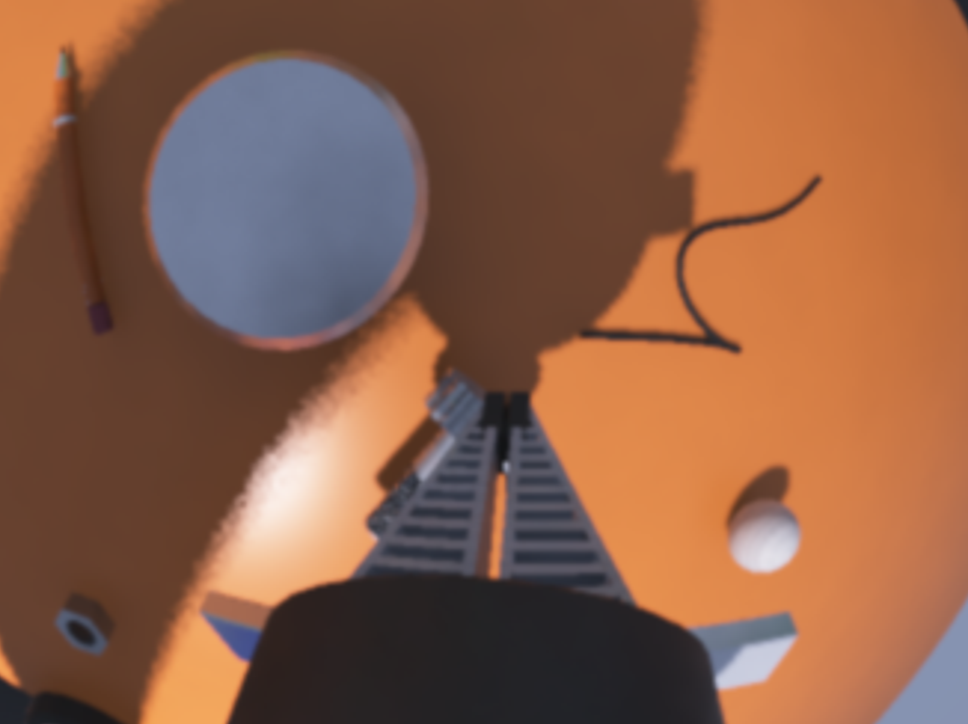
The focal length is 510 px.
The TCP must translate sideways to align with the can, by 2.3 inches left.
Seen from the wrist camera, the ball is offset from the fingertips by 4.7 inches right.
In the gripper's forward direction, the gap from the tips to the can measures 0.2 inches.
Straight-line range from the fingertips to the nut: 8.5 inches.
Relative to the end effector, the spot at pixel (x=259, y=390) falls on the left.
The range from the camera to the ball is 8.4 inches.
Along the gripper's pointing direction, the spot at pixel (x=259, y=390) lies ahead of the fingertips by 0.6 inches.
